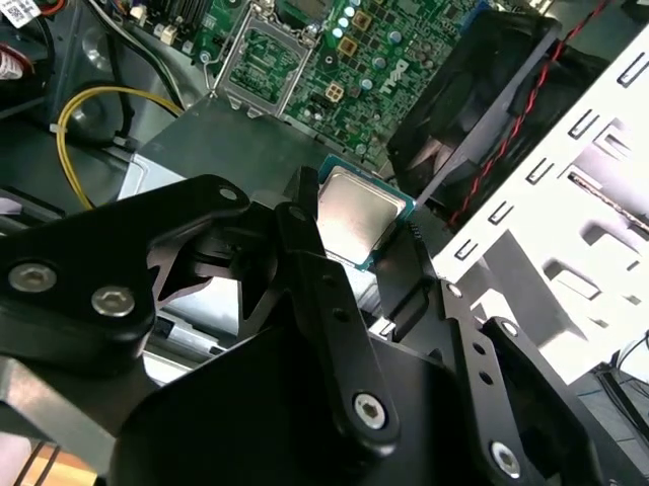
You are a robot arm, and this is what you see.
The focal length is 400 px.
Which one's further back, the socket at (266, 56) or the black fan at (477, 91)? Format: JSON
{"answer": "socket"}

Please compute the straight-line distance between the cpu at (355, 215) and the point at (579, 392). Measure in meters. Format: JSON
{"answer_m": 2.088}

distance from camera to the point at (579, 392)? Measure in meters. Format: JSON
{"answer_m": 1.767}

Nearer to camera: the point at (577, 380), or the point at (521, 148)? Format: JSON
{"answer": "point at (521, 148)"}

